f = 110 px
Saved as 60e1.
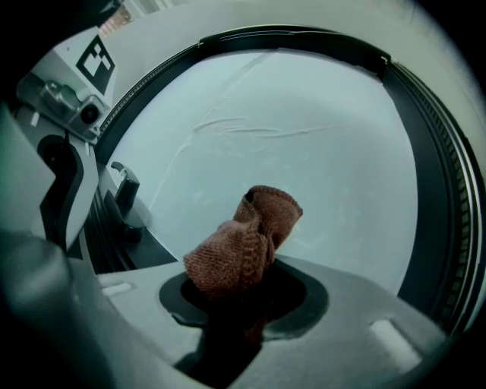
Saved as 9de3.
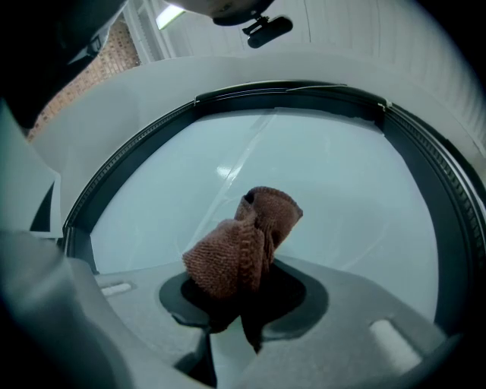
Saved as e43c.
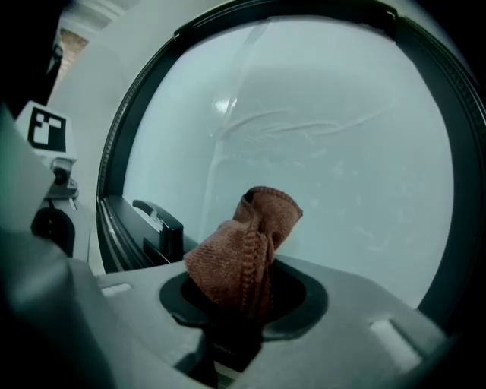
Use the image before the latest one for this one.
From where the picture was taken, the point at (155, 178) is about 24.4 centimetres away.
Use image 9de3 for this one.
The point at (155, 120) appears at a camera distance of 35.6 centimetres.
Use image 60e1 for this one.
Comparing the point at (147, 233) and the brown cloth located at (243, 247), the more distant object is the point at (147, 233).
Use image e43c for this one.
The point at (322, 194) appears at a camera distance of 10.0 centimetres.
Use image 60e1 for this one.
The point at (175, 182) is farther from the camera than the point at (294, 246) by 4.7 centimetres.
